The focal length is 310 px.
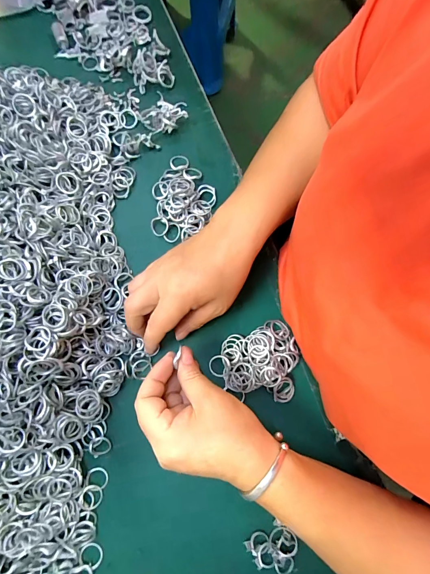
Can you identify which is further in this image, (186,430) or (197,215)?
(197,215)

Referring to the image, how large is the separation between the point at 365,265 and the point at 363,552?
19.3cm

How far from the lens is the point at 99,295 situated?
0.319m

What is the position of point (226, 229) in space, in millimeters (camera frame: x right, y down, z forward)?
(10, -47, 282)

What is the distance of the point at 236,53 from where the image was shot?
1.274 m

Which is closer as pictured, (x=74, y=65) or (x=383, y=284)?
(x=383, y=284)

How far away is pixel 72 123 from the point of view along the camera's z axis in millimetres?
364

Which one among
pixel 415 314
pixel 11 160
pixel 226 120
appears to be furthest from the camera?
pixel 226 120

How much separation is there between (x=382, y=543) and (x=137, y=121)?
46.4 centimetres

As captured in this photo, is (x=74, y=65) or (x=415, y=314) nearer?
(x=415, y=314)

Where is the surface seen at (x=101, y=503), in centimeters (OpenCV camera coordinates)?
(-10.7, 20.6, 26.9)

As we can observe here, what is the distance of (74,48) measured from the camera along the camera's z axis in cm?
41.7

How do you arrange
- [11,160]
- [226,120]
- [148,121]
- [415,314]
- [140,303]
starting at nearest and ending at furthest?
[415,314], [140,303], [11,160], [148,121], [226,120]

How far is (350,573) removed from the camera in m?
0.194

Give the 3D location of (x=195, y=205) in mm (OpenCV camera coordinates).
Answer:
(-21, -84, 346)

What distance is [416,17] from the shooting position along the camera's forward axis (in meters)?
0.178

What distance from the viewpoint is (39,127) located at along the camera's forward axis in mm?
350

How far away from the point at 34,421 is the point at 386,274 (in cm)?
29.5

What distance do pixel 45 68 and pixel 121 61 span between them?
0.092m

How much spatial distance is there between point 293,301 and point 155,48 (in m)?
0.347

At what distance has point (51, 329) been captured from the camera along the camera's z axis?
26.1cm

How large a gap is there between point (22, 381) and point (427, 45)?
348 mm

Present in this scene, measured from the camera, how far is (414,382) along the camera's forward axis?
0.592 ft
